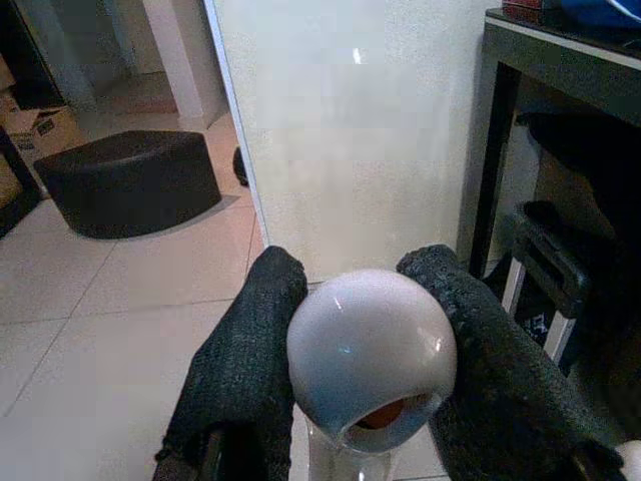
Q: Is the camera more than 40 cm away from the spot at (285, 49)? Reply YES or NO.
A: YES
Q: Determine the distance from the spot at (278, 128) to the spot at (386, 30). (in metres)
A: 0.305
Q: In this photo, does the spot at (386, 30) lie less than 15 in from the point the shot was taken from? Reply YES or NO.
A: NO
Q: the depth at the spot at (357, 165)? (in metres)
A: 0.967
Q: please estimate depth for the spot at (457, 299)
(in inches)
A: 2.9
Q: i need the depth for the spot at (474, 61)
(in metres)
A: 0.838
